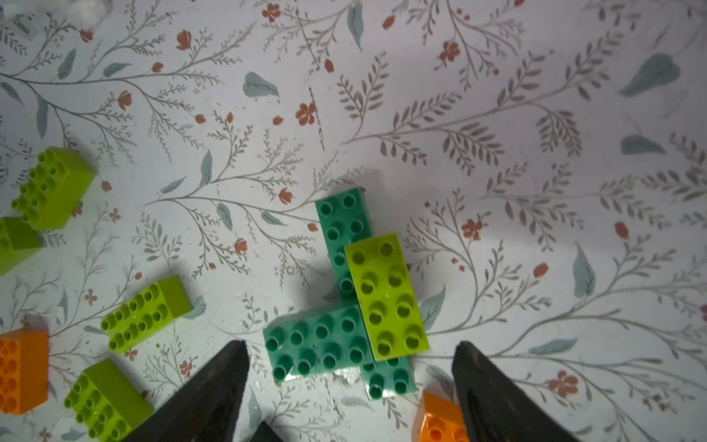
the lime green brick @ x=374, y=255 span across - 3 cm.
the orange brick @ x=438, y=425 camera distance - 15 cm.
